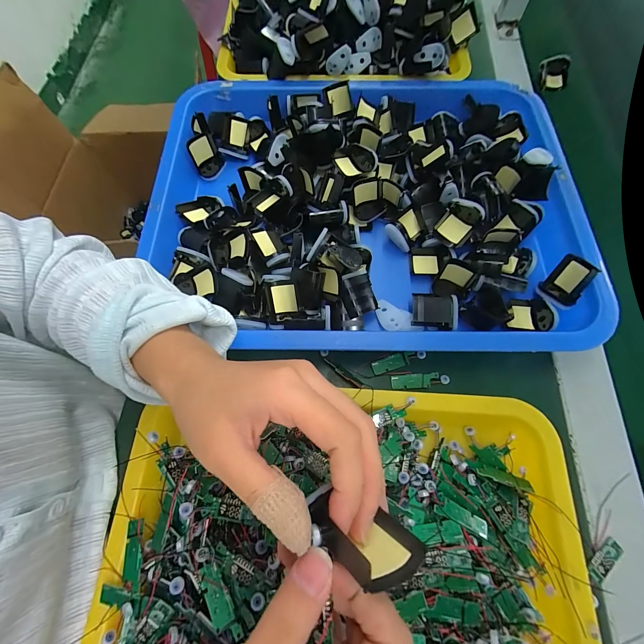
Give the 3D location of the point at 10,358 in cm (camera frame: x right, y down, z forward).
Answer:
(-20.9, 2.5, 20.3)

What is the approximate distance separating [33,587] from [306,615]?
0.182 m

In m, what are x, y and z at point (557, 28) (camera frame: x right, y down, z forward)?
(0.542, -0.675, 0.697)

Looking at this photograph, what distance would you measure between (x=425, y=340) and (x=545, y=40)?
950 millimetres

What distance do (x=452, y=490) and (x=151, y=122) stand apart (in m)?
1.119

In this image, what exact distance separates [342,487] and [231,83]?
459 millimetres

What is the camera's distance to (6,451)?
0.583 ft

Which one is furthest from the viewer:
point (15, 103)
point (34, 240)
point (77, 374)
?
point (15, 103)

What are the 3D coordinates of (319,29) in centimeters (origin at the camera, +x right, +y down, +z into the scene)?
(-0.3, -33.0, 34.3)

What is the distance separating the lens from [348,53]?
367 millimetres

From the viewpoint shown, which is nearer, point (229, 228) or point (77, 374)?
point (77, 374)

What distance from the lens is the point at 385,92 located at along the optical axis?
0.370 metres

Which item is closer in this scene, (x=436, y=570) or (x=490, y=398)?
(x=436, y=570)

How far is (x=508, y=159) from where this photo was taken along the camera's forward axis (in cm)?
32.5

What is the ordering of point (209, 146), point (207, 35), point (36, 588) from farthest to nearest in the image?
point (207, 35) > point (209, 146) > point (36, 588)

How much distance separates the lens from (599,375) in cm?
28.3

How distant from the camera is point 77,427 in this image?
250 millimetres

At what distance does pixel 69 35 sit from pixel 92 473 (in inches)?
95.32

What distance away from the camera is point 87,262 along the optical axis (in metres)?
0.226

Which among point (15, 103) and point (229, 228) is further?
point (15, 103)

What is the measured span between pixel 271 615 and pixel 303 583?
0.048ft

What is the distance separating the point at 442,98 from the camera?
36.6cm

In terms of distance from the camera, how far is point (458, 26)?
37.9 centimetres
